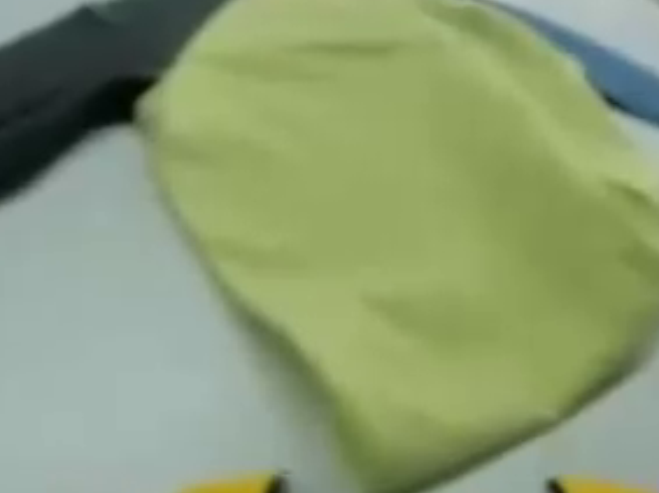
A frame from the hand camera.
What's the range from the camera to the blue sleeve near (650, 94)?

around 357 mm

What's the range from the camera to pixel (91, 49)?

around 231 mm

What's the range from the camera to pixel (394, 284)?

around 172 mm

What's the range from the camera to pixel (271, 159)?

around 197 mm

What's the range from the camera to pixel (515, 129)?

around 230 mm

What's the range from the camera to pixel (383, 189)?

around 201 mm

